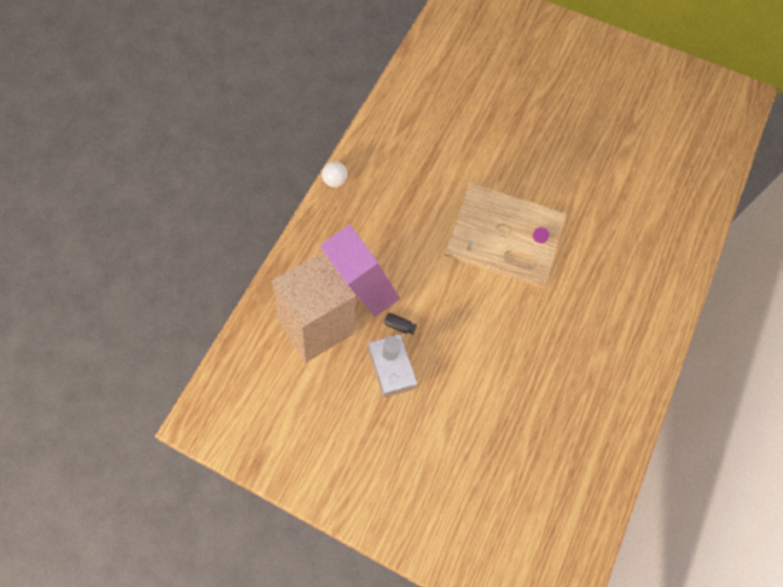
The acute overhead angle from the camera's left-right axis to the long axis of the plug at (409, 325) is 23°.
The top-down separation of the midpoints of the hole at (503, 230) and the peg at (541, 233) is 6 cm.
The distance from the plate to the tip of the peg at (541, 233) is 1 cm.
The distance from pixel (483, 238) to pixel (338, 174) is 26 cm.
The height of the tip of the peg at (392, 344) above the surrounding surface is 4 cm.
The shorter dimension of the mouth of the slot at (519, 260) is 3 cm.
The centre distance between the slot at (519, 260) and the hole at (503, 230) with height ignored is 6 cm.
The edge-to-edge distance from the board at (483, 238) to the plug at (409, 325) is 13 cm.
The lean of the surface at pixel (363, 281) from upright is 1°.
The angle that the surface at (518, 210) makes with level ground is 0°.
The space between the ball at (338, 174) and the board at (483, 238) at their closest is 19 cm.
